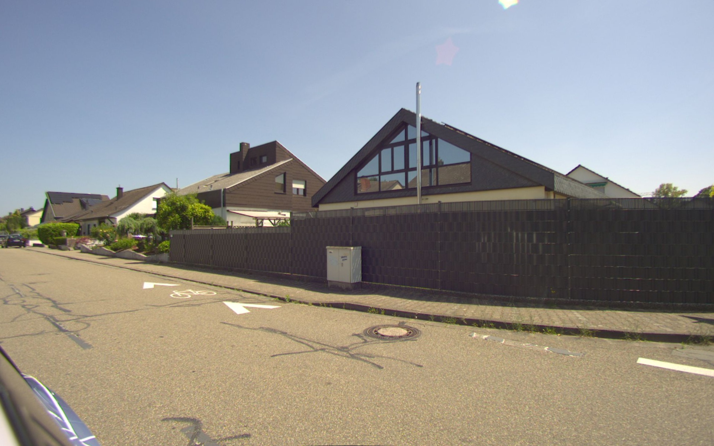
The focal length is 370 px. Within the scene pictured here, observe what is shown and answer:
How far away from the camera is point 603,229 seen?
262 inches

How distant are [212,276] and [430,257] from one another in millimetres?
6889

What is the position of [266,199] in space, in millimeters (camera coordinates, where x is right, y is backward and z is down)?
(-5841, -25623, -1500)

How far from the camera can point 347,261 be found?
8.94 m

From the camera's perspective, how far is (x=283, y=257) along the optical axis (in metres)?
11.4

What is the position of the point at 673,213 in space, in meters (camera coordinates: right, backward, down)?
(5.55, -6.39, -0.13)

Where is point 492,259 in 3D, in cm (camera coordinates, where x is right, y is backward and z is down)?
(275, -721, 72)

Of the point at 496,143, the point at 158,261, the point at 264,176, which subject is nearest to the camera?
the point at 496,143

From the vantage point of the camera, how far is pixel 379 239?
29.2ft

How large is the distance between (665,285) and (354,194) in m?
13.6

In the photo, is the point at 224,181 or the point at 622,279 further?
the point at 224,181

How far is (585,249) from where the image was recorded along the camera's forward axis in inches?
264

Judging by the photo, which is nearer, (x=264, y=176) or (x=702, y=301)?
(x=702, y=301)

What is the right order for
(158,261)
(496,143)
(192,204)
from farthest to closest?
(192,204), (158,261), (496,143)

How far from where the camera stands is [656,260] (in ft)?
21.1

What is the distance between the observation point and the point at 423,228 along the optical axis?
8056 millimetres

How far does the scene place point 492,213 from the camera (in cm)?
722

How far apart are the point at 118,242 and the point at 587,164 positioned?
123ft

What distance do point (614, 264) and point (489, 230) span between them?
2.15 meters

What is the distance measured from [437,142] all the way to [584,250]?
9766 mm

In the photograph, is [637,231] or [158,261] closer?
[637,231]

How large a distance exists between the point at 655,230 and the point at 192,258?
49.8 ft

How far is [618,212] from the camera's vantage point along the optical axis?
6595 millimetres
